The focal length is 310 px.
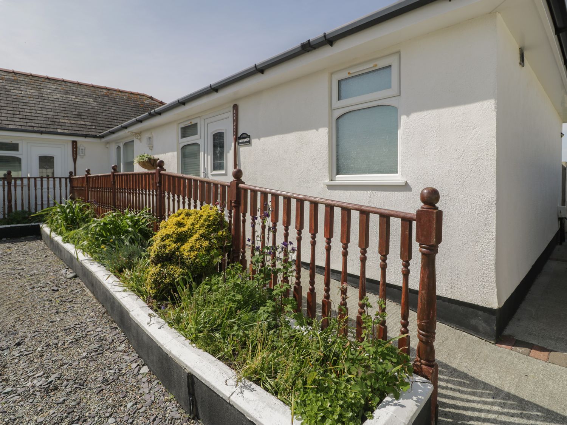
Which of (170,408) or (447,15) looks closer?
(170,408)

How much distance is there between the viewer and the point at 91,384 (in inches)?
90.0

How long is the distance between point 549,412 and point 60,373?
11.5 feet

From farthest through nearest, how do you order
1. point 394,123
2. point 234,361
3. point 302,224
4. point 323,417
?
point 394,123 > point 302,224 > point 234,361 > point 323,417

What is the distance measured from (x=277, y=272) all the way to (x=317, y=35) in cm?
293

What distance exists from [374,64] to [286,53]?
1187 mm

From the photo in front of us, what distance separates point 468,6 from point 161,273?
12.0 feet

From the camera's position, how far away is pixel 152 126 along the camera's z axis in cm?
851

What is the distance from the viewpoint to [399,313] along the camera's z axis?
136 inches

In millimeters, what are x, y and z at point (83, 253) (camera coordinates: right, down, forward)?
(-2859, 590, 4457)

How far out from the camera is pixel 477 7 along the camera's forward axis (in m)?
2.81

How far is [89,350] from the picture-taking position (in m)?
2.71

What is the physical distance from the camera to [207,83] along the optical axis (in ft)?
18.7

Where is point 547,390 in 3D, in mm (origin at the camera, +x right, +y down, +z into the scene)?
(1912, 1287, 2252)

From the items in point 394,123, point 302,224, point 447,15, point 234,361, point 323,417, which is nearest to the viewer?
point 323,417

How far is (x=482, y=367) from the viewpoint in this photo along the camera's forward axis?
252cm

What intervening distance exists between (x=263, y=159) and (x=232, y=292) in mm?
3281

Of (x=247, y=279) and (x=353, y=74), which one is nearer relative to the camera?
(x=247, y=279)

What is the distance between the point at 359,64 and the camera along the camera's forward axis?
397 centimetres

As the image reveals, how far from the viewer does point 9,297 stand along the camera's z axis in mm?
3824

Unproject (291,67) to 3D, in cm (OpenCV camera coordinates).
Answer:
(11, -202, 433)

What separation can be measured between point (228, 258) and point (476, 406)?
7.64 feet

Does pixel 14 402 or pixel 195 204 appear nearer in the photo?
pixel 14 402
